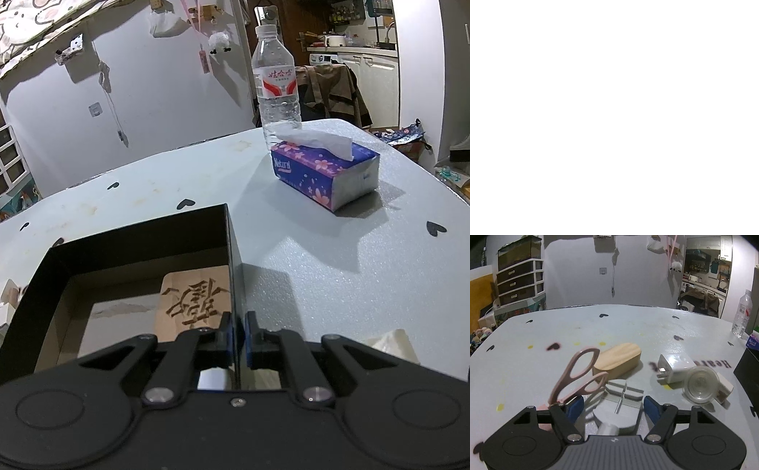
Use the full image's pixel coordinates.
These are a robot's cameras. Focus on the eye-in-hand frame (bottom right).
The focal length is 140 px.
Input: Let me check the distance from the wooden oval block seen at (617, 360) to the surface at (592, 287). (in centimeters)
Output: 95 cm.
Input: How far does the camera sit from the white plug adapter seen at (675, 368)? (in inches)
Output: 7 in.
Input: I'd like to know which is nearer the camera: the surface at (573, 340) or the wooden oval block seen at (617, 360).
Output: The wooden oval block seen at (617, 360).
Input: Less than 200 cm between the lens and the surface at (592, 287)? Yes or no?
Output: Yes.
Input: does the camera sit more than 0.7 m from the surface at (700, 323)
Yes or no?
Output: No.
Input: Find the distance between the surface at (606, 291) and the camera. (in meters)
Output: 0.94 m.
